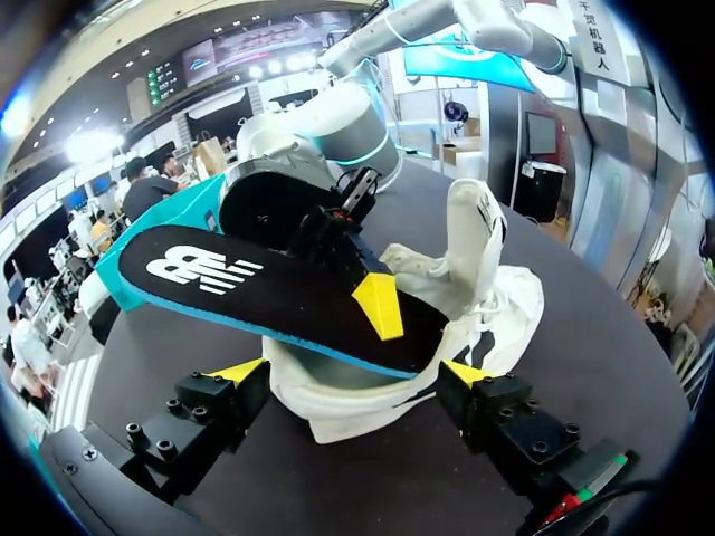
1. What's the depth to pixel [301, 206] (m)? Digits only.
0.17
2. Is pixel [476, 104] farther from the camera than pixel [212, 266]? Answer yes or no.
yes
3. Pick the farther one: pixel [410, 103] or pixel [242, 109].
pixel [242, 109]
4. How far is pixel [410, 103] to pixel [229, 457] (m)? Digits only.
4.89
